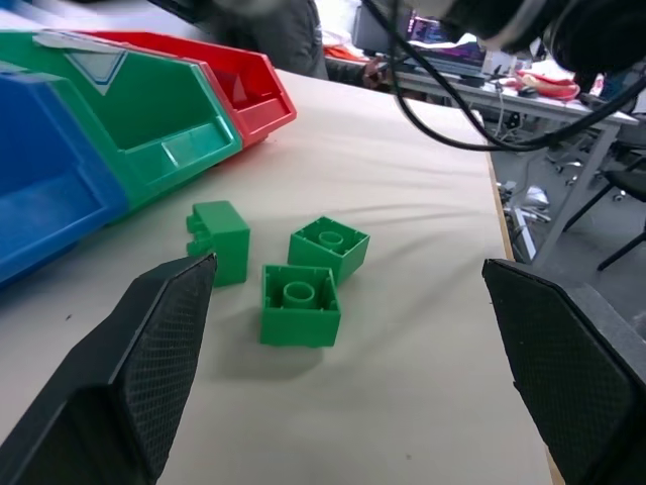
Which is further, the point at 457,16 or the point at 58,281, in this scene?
the point at 457,16

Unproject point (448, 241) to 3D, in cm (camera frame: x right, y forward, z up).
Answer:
(8.6, 27.1, 0.1)

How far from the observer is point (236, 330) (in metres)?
0.172

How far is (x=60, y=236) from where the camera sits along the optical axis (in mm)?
158

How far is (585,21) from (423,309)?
0.187m

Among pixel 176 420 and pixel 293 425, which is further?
pixel 293 425

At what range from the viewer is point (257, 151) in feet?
1.208

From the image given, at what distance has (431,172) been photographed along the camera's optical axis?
1.278 feet

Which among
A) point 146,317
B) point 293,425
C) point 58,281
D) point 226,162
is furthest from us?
point 226,162

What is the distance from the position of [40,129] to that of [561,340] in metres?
0.215

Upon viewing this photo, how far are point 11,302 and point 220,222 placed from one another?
92mm

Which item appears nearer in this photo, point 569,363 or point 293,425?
point 569,363

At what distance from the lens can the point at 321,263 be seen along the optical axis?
7.96 inches

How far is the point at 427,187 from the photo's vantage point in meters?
0.353

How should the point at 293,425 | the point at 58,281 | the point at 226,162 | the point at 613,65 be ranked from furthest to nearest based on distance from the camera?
the point at 226,162, the point at 613,65, the point at 58,281, the point at 293,425

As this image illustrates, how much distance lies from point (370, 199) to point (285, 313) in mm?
176

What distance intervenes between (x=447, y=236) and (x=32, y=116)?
24.6 cm

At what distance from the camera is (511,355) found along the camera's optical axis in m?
0.090

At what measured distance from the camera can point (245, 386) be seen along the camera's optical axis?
5.81 inches

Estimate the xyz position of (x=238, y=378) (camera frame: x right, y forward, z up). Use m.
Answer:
(-0.032, 0.150, -0.051)

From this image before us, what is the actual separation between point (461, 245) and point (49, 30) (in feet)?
1.125

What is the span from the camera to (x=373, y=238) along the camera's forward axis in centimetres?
25.7

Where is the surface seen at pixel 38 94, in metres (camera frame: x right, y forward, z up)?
(-0.126, 0.175, 0.066)
